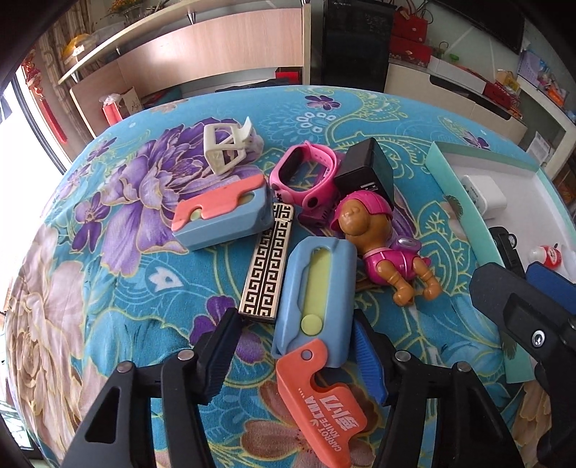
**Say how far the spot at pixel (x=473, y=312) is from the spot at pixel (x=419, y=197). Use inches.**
around 4.2 in

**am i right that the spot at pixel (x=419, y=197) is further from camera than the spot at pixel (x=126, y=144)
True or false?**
false

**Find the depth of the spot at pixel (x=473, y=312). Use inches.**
around 4.6 in

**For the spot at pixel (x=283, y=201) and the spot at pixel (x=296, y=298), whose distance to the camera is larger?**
the spot at pixel (x=283, y=201)

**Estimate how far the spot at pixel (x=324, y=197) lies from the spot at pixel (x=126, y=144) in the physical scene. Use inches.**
around 12.1 in

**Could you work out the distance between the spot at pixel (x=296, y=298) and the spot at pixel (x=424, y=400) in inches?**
around 3.0 in

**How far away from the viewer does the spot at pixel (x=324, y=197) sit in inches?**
around 5.8 in

